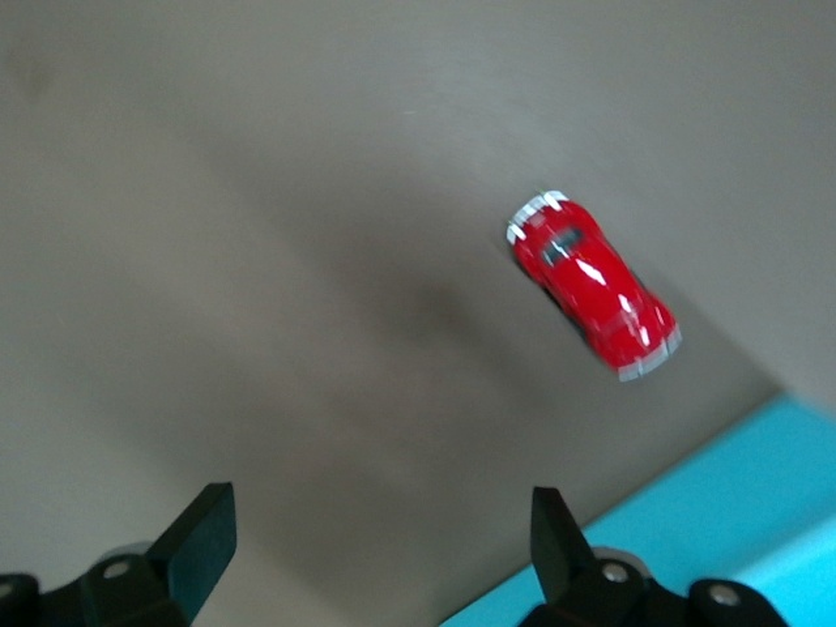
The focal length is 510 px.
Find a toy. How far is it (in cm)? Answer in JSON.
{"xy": [558, 242], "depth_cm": 26.7}
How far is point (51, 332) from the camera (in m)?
0.34
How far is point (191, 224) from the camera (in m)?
0.31
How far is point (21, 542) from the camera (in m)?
0.38
